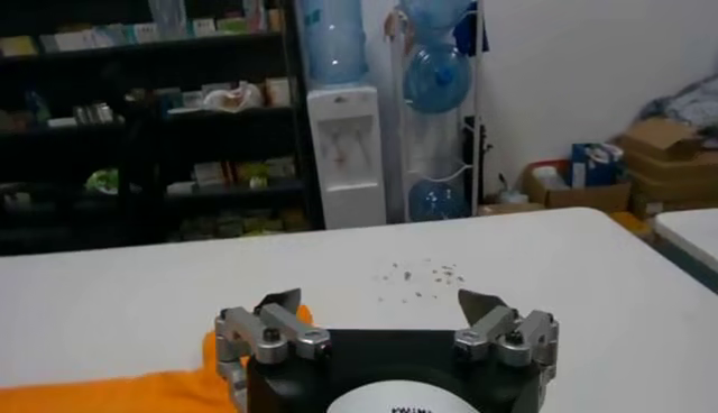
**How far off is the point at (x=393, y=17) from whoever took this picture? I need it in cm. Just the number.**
146.1

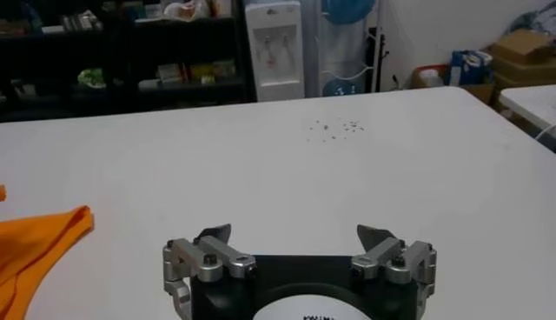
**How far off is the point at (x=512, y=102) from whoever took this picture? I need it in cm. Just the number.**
57.1

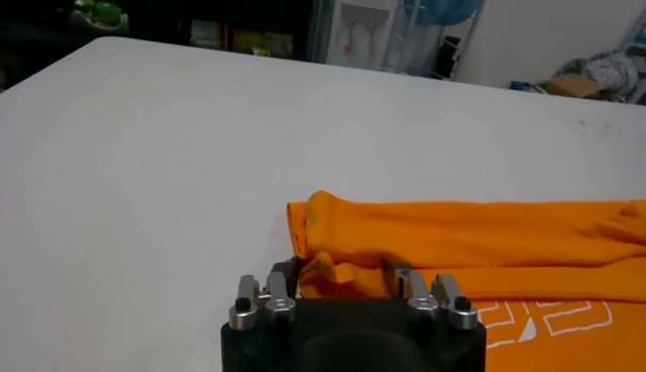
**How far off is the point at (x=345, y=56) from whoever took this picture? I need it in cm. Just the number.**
164.4

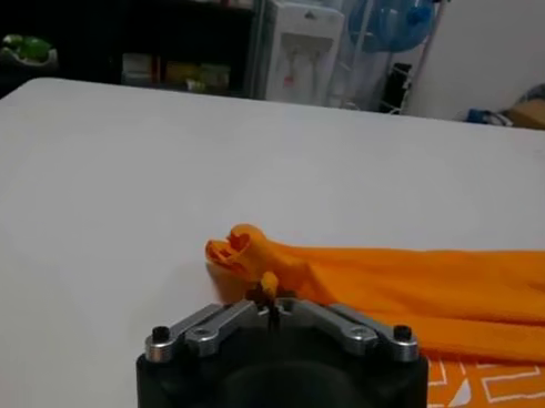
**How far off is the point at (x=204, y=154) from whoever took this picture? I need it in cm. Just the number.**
43.0

